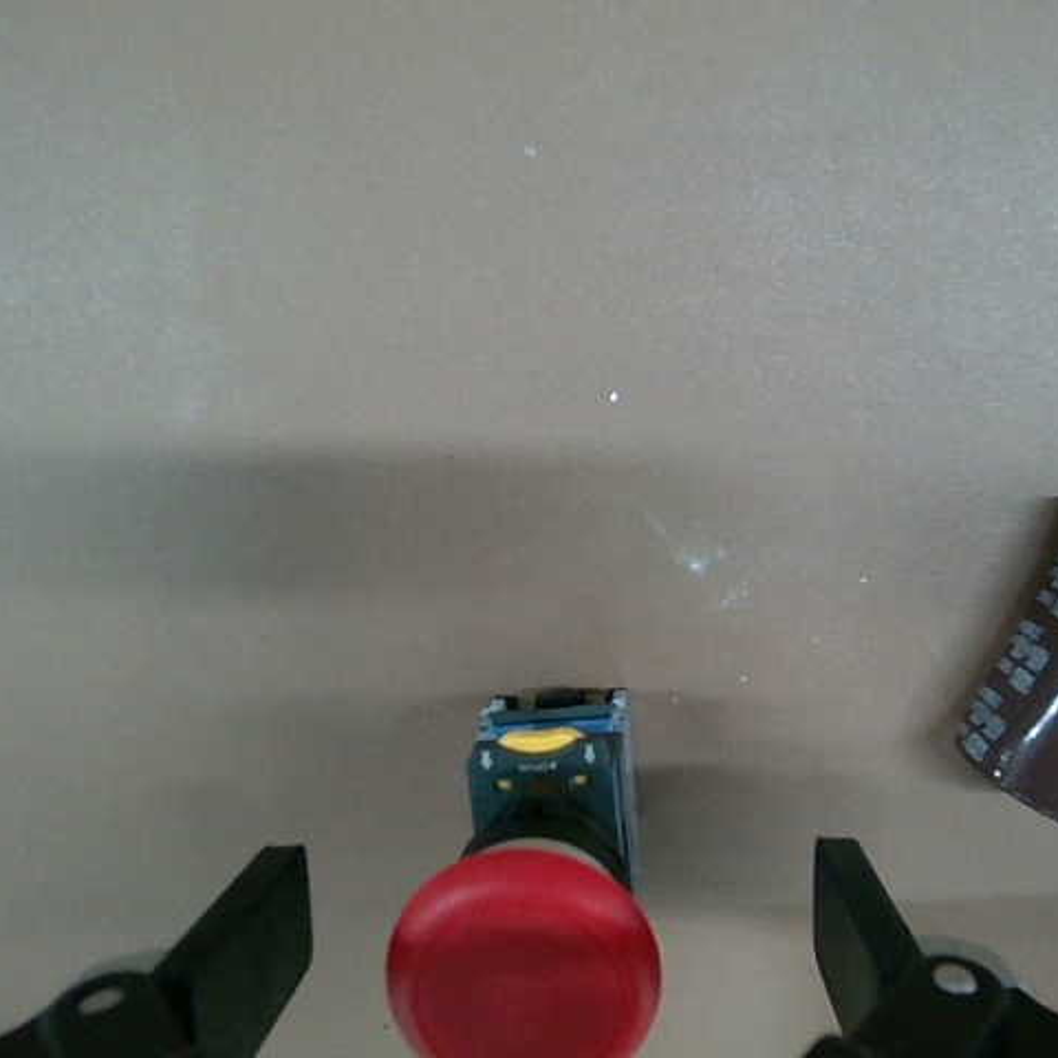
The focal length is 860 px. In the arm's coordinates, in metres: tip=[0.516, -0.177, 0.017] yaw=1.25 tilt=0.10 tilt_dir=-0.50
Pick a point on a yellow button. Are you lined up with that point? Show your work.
Yellow button: pixel (552, 739)
Going straight down, the gripper lands at: (566, 861)
Gap right in the picture ≈ -0.001 m
Gap up in the picture ≈ 0.029 m
Picture right, in the arm's axes = (cos(yaw), sin(yaw)) = (cos(1.25), sin(1.25)) = (0.315, 0.949)
Picture up, in the arm's axes = (-sin(yaw), cos(yaw)) = (-0.949, 0.315)
Move = gap right × picture right + gap up × picture up = -0.001 × (0.315, 0.949) + 0.029 × (-0.949, 0.315) = (-0.028, 0.008) m
New position = tip + move = (0.516, -0.177) + (-0.028, 0.008) = (0.488, -0.169) m
Length of the move = √((-0.028)² + 0.008²) = 0.029 m
Lined up (within 0.02 m)? 0.029 ≥ 0.02, so no
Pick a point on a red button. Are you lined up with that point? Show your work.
Red button: pixel (521, 953)
Going straight down, the gripper lands at: (566, 861)
Gap right in the picture ≈ -0.002 m
Gap up in the picture ≈ 0.016 m, ignoring height (the point only appears below the landing spot because of the viewpoint)
Picture right, in the arm's axes = (cos(yaw), sin(yaw)) = (cos(1.25), sin(1.25)) = (0.315, 0.949)
Picture up, in the arm's axes = (-sin(yaw), cos(yaw)) = (-0.949, 0.315)
Move = gap right × picture right + gap up × picture up = -0.002 × (0.315, 0.949) + 0.016 × (-0.949, 0.315) = (-0.016, 0.003) m
New position = tip + move = (0.516, -0.177) + (-0.016, 0.003) = (0.500, -0.174) m
Length of the move = √((-0.016)² + 0.003²) = 0.016 m
Lined up (within 0.02 m)? 0.016 < 0.02, so yes
